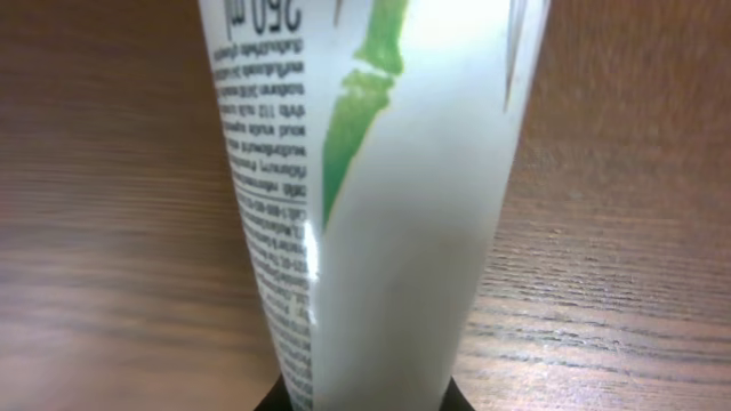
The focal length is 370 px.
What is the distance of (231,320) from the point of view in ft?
0.50

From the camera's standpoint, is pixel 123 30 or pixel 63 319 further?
pixel 63 319

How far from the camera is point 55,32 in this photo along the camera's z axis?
12.7 cm

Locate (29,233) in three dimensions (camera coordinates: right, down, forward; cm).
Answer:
(-13.2, 1.2, 14.5)

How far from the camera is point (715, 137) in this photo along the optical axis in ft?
0.43

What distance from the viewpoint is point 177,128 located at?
0.440 ft

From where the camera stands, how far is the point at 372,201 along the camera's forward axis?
0.197ft

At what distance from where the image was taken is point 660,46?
0.12 m

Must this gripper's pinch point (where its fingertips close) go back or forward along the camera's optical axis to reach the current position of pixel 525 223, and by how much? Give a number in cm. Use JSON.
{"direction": "forward", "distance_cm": 4.5}

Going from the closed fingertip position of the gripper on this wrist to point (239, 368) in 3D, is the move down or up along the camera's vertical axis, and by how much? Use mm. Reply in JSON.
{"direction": "down", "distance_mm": 36}

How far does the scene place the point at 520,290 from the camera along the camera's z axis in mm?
147

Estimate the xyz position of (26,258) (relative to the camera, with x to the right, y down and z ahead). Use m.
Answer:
(-0.135, 0.022, 0.148)

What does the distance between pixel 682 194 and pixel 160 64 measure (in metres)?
0.20

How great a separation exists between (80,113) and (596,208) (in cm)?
19.4

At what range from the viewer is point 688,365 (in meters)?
0.15

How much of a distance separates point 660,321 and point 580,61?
0.11 m

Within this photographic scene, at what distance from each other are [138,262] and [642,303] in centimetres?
20.3

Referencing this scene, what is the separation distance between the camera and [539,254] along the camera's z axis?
5.63 inches

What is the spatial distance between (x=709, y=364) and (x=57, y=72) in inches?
10.95

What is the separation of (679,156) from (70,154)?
0.736ft

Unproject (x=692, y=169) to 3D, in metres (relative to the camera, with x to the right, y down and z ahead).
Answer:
(0.121, -0.013, 0.134)

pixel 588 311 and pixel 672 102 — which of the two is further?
pixel 588 311

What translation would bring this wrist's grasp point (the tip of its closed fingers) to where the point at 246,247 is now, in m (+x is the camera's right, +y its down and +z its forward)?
(-0.045, -0.018, 0.050)

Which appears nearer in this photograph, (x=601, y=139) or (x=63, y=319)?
(x=601, y=139)

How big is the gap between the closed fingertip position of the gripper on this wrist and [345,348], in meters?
0.03
